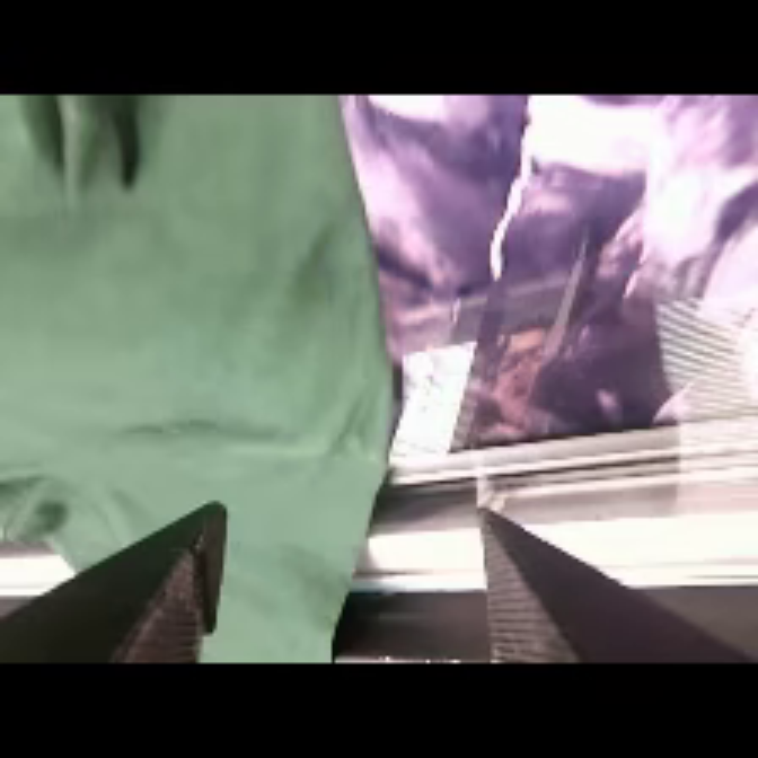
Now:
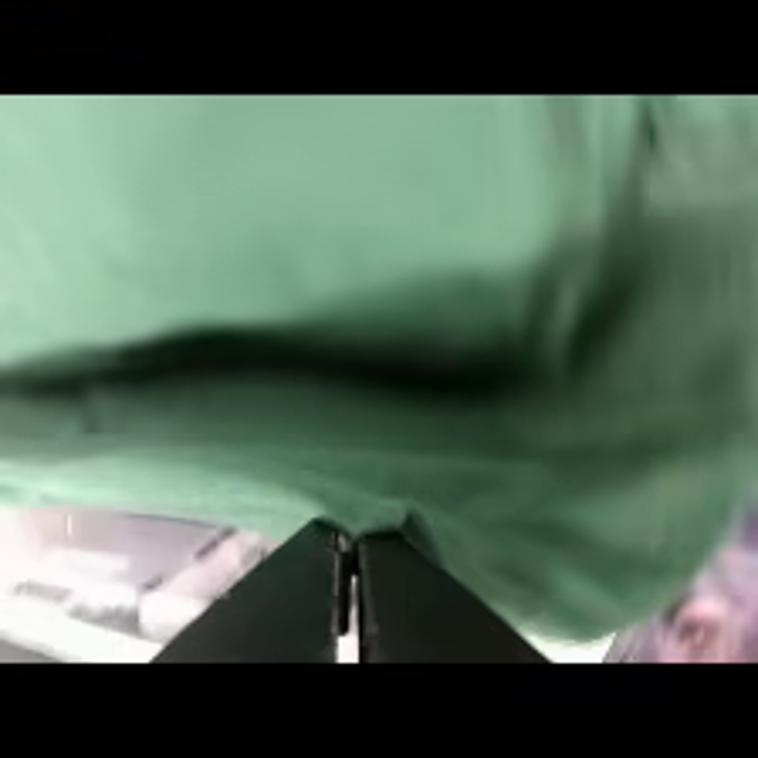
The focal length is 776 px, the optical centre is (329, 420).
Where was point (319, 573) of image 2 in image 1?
on the gripper
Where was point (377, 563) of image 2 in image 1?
on the gripper
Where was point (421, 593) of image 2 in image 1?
on the gripper
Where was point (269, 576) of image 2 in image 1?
on the gripper
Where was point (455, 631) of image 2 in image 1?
on the gripper
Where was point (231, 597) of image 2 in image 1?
on the gripper
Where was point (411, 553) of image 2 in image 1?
on the gripper
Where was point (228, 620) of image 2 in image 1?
on the gripper
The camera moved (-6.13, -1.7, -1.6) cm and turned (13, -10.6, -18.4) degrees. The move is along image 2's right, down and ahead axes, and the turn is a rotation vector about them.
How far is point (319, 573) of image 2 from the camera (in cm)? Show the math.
Same point in image 1: it moves with the camera, so can't triangulate
Depth by eye ≈ 12.7 cm
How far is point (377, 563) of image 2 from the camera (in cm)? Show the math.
Same point in image 1: it moves with the camera, so can't triangulate
Depth by eye ≈ 13.5 cm
